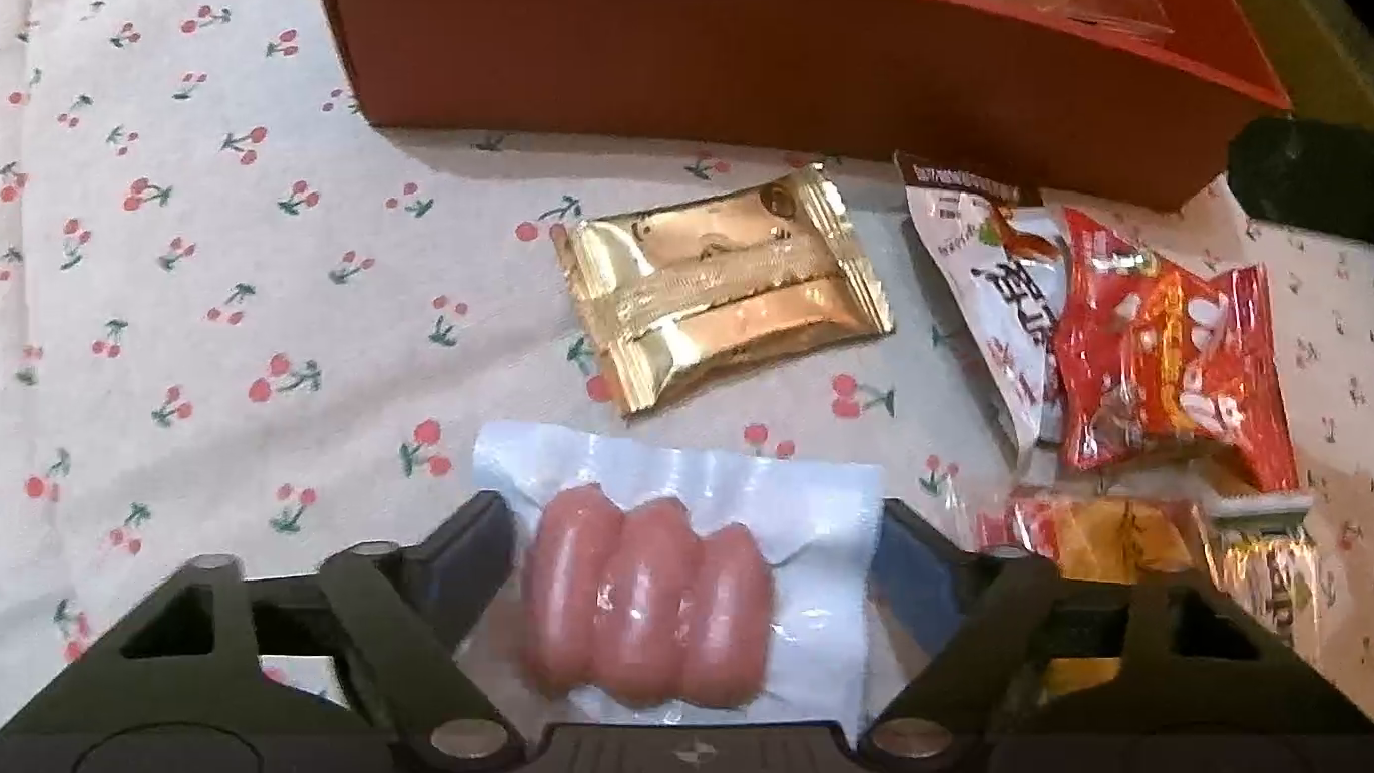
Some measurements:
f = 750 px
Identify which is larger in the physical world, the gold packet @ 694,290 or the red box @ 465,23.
The red box

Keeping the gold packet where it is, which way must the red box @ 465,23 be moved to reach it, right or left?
Right

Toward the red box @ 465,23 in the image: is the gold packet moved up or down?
Up

